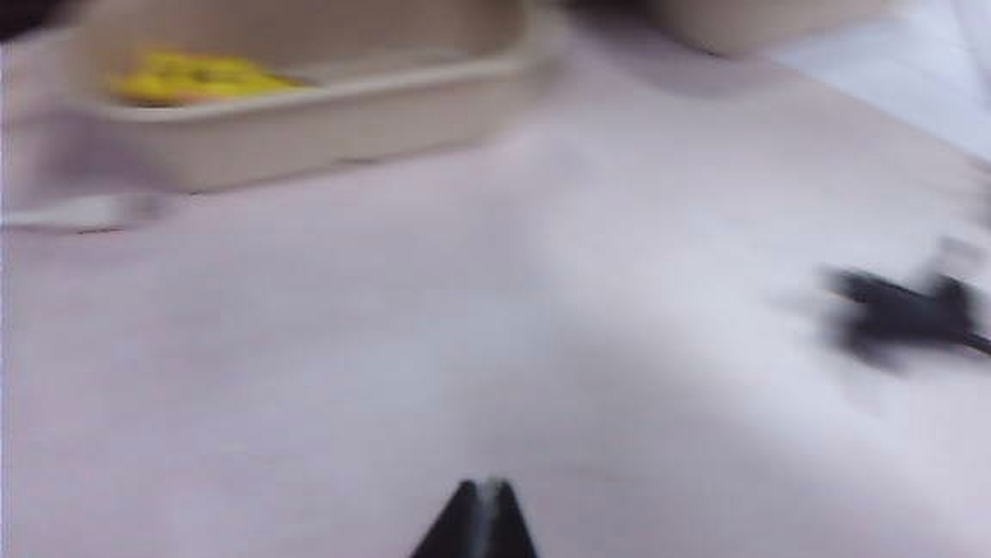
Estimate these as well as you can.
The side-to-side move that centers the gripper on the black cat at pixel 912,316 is 122 millimeters right.
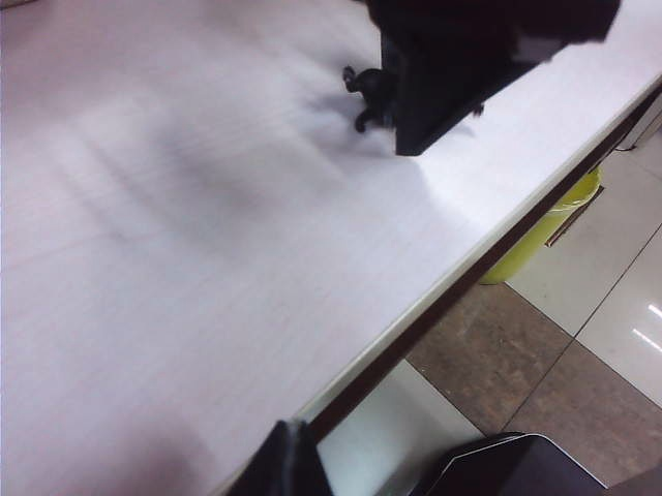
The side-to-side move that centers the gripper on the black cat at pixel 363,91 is 18 millimeters right.
